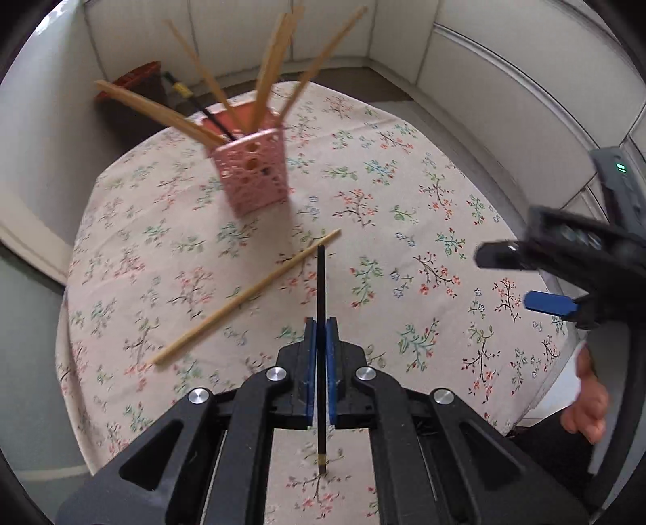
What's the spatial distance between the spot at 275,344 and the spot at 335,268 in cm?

9.4

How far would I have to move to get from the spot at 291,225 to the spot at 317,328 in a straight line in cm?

17.0

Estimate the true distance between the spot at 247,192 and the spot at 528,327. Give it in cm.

37.1

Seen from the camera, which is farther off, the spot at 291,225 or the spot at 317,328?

spot at 291,225

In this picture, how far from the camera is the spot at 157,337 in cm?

20.5

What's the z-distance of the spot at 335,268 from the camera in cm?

24.7

